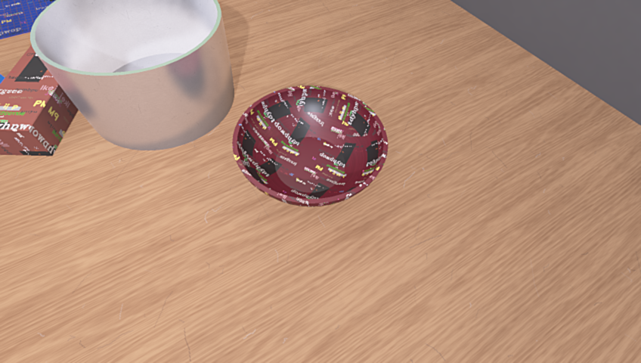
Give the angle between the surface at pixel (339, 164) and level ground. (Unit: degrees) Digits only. 0
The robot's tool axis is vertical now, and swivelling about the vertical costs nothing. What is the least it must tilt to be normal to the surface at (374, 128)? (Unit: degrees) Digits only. 70
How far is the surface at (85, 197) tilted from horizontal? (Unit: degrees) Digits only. 0
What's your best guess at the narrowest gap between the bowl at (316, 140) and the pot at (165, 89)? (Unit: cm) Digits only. 4
